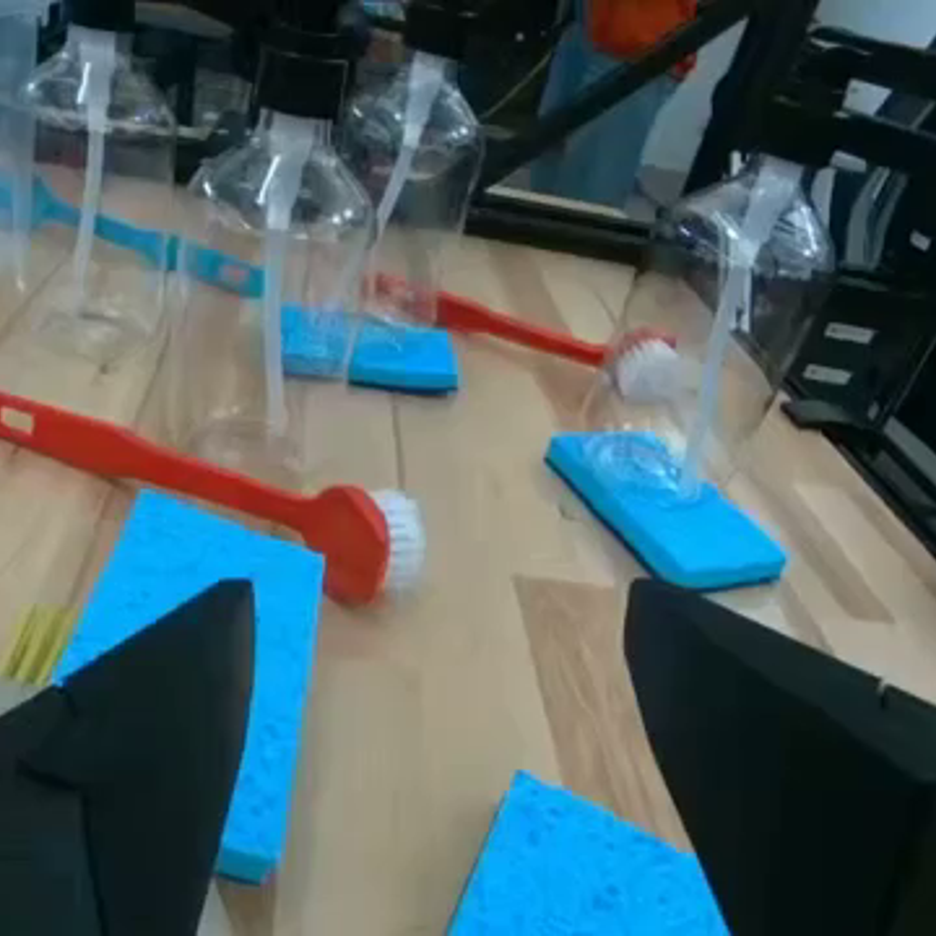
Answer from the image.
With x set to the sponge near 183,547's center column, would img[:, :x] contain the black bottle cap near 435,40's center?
no
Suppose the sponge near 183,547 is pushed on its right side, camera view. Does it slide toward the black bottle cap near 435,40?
no
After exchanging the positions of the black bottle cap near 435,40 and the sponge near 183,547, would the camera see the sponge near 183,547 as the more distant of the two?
yes
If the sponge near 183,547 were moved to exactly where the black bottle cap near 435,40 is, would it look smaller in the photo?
yes
